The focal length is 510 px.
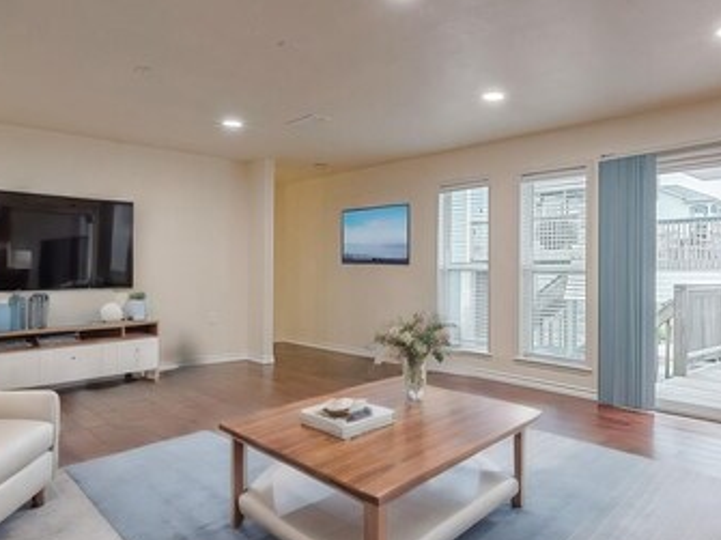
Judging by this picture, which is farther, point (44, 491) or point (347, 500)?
point (44, 491)

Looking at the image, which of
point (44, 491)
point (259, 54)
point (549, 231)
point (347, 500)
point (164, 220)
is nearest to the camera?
point (347, 500)

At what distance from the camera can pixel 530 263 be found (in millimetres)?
5015

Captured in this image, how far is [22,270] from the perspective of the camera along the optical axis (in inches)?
194

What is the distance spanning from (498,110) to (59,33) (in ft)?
10.2

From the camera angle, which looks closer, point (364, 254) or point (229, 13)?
point (229, 13)

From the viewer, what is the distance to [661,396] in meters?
4.20

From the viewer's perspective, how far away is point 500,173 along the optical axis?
512 cm

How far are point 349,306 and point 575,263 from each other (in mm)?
3117

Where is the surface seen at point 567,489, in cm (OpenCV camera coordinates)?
(111, 116, 263)

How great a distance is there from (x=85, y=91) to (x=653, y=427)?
16.1 feet

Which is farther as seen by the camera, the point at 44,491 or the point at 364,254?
the point at 364,254

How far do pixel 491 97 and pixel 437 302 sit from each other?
2541mm

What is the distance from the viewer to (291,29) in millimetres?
2787

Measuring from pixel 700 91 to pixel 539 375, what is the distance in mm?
2756

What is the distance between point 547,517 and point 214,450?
78.6 inches

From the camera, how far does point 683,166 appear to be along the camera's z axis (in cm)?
394

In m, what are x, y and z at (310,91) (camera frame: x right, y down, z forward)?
(-0.35, -1.33, 3.81)

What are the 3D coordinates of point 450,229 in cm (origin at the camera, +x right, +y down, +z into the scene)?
(107, -47, 579)

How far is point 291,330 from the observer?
798 cm

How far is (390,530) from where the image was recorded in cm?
194

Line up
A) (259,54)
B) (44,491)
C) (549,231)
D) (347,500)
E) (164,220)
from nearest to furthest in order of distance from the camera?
(347,500)
(44,491)
(259,54)
(549,231)
(164,220)

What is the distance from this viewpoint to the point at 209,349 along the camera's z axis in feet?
20.6
